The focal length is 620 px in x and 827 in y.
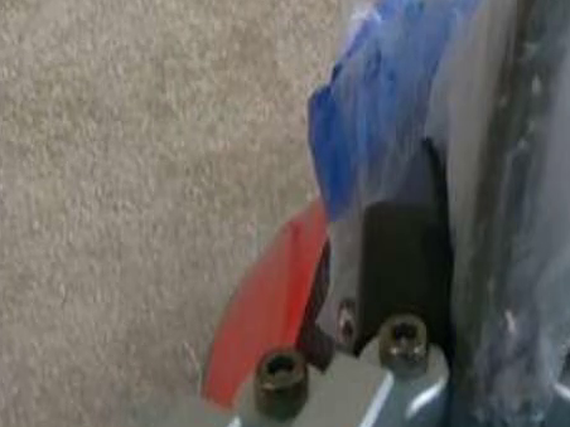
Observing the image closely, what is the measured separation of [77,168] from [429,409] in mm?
331

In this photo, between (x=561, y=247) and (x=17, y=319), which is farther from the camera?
(x=17, y=319)

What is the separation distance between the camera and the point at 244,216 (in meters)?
0.41

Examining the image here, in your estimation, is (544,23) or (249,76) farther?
(249,76)

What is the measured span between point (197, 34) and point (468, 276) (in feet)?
1.24

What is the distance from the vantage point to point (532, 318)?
0.09 meters

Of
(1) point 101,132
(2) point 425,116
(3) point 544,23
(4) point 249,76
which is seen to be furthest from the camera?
(4) point 249,76

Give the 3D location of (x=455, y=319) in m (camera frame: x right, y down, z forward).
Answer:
(0.027, 0.013, 0.095)

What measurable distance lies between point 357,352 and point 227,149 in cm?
32.6

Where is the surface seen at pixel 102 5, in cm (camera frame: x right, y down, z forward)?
(-11.7, -10.3, 43.0)

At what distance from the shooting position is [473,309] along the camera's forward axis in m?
0.09

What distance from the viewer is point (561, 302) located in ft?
0.28

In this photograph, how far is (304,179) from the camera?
0.43 m

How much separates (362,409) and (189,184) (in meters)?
0.33

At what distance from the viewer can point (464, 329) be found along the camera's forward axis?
91 mm

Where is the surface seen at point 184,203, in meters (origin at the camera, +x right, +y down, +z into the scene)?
(-0.060, -0.005, 0.399)

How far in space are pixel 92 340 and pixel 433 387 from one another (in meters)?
0.30

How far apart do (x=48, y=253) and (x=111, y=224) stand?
35 millimetres

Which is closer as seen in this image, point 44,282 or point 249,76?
point 44,282

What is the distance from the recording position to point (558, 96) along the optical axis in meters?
0.08

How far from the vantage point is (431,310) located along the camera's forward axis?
99mm

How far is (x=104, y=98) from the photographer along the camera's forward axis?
407mm

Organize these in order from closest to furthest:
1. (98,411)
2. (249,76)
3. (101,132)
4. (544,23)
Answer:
(544,23) → (98,411) → (101,132) → (249,76)
